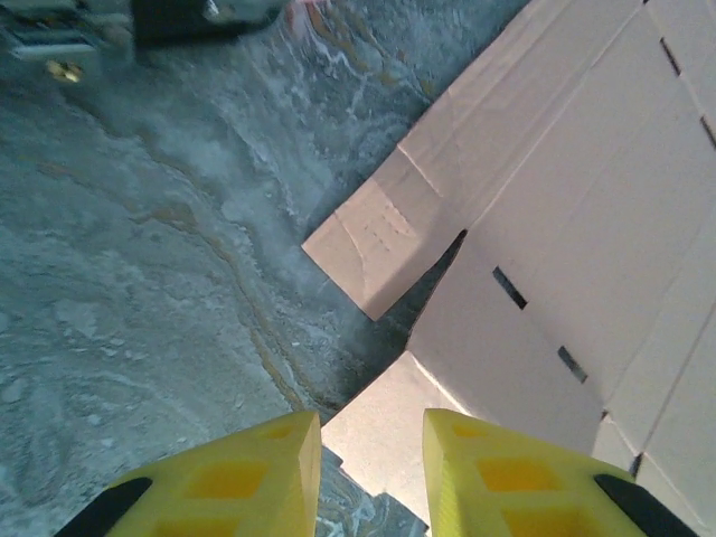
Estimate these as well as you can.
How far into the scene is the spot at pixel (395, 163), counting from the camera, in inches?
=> 5.6
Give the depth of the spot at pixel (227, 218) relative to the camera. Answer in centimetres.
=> 12.2
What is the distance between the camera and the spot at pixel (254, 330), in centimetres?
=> 12.6
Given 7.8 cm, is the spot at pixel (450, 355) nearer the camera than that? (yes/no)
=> No
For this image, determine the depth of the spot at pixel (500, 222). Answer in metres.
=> 0.163
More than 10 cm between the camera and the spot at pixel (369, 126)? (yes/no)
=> Yes
